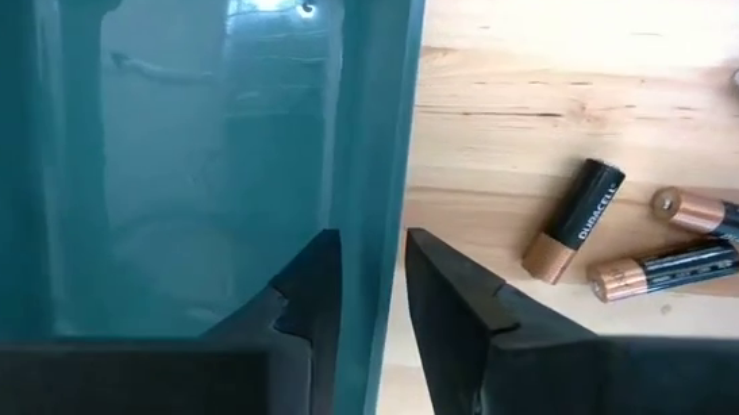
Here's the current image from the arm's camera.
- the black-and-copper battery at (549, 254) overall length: 47 mm
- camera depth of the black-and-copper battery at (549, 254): 161 mm
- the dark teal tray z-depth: 162 mm
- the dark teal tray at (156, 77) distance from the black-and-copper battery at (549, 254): 159 mm
